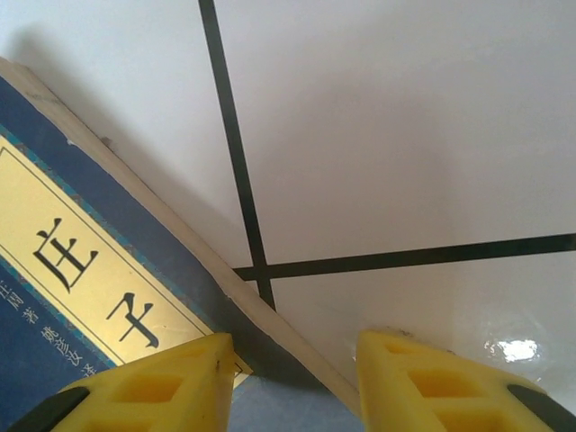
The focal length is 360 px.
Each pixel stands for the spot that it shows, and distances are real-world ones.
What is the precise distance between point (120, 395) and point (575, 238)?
0.323 ft

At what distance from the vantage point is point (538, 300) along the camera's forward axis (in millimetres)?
81

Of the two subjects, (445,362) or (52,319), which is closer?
(445,362)

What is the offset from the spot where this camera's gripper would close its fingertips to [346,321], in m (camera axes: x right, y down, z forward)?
(0.013, -0.007, 0.001)

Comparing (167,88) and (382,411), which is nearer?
(382,411)

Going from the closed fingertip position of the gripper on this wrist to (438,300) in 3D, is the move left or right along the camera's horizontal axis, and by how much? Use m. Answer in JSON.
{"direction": "right", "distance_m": 0.035}

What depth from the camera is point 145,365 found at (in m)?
0.072

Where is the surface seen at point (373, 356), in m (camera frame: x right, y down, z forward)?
(0.019, 0.029, 0.076)

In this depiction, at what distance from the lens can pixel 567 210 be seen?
7.6 cm

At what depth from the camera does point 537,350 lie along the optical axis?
0.084m

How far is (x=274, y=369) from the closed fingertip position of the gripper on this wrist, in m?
0.008

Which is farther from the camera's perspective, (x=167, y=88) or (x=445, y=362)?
(x=167, y=88)

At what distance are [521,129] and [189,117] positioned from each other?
0.078 metres

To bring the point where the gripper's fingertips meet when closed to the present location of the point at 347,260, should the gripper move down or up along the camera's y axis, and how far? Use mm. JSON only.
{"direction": "up", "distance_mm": 24}

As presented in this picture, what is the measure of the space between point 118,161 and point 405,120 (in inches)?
3.03

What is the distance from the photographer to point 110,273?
0.309 ft

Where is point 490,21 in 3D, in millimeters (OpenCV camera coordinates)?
(42, -41, 73)

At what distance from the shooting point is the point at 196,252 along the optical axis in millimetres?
92

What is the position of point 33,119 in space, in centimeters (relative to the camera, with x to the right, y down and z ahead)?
(-6.4, -2.5, 8.9)

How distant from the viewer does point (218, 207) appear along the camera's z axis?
9.6cm

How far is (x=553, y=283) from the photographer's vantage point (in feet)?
0.262

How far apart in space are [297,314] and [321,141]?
0.047 meters

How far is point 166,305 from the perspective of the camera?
9.3 cm

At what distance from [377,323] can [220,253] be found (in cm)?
4.6

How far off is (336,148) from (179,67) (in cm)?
4.5
